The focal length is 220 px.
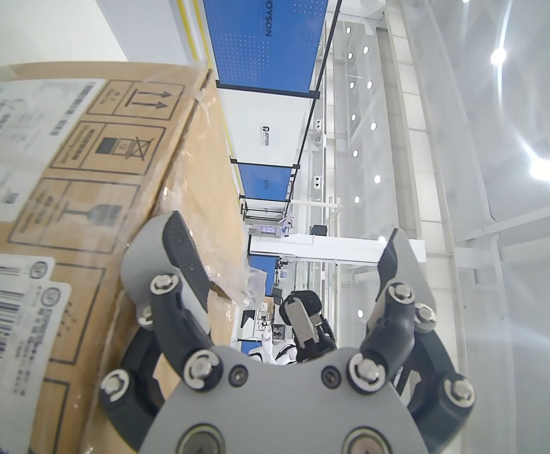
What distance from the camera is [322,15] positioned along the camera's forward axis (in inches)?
60.21

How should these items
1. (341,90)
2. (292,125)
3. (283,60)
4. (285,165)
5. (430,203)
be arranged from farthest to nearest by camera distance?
(341,90), (430,203), (285,165), (292,125), (283,60)

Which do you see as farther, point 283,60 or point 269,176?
point 269,176

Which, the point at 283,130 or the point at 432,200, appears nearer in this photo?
the point at 283,130

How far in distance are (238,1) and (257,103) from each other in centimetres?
94.8

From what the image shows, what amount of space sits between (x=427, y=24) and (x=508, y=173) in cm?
653.1

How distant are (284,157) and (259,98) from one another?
1.077 m

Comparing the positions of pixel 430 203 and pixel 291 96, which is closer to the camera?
pixel 291 96

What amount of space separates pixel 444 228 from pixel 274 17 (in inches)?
293.42

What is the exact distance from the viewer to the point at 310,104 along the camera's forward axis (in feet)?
7.667

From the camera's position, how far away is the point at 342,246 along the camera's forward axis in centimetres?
706.8

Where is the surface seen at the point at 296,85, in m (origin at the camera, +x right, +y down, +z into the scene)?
(0.212, -1.421, 2.137)

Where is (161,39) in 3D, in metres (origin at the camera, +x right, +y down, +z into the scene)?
(-0.710, -1.161, 1.292)

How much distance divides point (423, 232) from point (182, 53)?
7.458 metres

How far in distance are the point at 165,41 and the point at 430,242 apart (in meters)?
7.775

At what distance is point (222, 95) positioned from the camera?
2.352 m

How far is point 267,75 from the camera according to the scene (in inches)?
81.46

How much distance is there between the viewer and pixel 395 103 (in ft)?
25.865

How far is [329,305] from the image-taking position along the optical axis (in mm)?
9150

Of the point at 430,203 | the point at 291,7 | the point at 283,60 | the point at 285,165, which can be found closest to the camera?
the point at 291,7

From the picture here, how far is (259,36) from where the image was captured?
1.731 meters

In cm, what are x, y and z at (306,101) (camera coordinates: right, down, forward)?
(33.4, -135.4, 230.9)

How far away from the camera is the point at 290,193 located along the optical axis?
4.535 metres
